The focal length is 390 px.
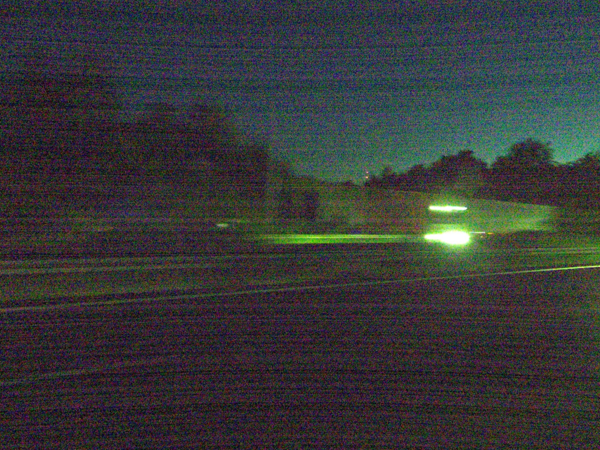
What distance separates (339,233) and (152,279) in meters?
27.9

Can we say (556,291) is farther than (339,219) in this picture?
No

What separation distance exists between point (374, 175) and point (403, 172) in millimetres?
9579

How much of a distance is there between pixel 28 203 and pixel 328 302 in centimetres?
2845

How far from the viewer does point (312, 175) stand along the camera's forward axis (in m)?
46.8

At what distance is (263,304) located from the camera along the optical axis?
25.1 feet

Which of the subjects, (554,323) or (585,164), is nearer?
(554,323)

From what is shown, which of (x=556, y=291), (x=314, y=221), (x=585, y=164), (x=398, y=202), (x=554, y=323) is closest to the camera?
(x=554, y=323)

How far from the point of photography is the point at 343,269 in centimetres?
1255

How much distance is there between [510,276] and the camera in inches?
503

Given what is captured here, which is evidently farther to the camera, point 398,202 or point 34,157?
point 398,202

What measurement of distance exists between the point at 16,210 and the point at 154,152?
35.8 ft

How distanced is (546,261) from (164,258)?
17.1 metres

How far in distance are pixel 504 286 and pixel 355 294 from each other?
4523 millimetres

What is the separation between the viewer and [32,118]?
95.6ft

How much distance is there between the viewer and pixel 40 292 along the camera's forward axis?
8288mm

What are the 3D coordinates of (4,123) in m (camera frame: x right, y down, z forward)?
(-20.26, -6.70, 27.24)

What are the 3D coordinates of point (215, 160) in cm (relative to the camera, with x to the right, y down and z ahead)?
(-812, -600, 3791)

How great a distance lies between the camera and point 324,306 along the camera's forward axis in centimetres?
752

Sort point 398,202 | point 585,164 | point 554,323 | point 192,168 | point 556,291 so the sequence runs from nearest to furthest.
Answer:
point 554,323 → point 556,291 → point 192,168 → point 398,202 → point 585,164

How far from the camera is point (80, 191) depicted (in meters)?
29.6

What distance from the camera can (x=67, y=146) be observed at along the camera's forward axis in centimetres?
2813

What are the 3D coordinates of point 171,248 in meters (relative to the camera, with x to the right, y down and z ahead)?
(-3.65, 0.65, 11.18)
